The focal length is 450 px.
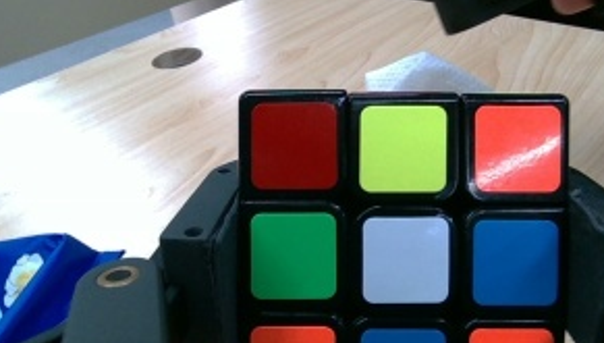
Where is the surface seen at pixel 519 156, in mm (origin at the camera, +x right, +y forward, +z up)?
(40, 78, 3)

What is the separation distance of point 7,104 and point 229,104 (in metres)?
0.21

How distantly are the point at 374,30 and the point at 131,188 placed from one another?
288 mm

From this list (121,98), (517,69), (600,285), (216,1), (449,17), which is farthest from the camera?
(216,1)

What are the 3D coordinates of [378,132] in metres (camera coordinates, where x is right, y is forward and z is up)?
(0.014, 0.080, 0.007)

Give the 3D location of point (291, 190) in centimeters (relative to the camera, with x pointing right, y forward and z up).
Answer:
(-0.2, 8.2, -0.3)

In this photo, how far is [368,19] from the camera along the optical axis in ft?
1.59

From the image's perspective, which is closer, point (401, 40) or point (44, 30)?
point (401, 40)

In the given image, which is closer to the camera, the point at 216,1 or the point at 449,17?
the point at 449,17

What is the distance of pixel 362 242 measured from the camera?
0.262 ft

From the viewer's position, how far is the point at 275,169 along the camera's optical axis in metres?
0.08

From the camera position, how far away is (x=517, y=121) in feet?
0.26

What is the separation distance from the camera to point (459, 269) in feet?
0.26

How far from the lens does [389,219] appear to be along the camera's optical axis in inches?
3.12

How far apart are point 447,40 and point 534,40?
0.08m

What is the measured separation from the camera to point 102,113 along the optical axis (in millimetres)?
387

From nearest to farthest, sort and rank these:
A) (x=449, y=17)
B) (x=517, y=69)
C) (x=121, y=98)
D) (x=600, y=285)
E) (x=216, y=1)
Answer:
(x=600, y=285), (x=449, y=17), (x=517, y=69), (x=121, y=98), (x=216, y=1)

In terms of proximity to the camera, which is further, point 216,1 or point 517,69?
point 216,1

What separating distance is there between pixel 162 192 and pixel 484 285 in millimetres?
243

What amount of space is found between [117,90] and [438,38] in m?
0.30

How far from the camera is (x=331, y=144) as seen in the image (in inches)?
3.17

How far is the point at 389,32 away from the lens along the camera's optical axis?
450mm
